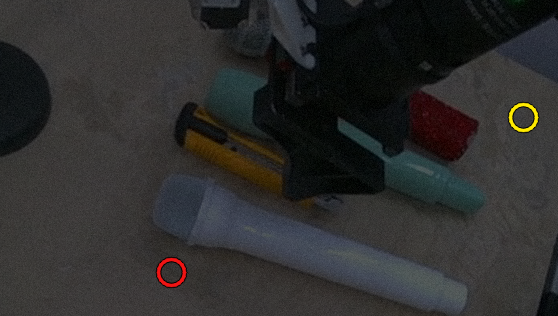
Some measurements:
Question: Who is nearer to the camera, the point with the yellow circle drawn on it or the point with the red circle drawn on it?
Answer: The point with the red circle drawn on it.

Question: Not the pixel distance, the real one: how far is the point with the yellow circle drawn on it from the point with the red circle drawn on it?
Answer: About 37.8 centimetres.

